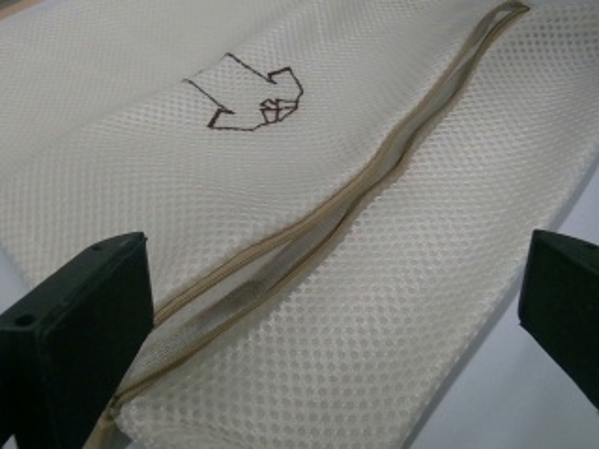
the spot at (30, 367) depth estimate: 5.8 cm
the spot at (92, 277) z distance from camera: 7.2 cm
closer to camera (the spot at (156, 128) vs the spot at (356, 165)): the spot at (356, 165)
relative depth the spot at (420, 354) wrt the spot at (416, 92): -6.8 cm
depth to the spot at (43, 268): 16.5 cm
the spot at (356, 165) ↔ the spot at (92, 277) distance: 12.2 cm
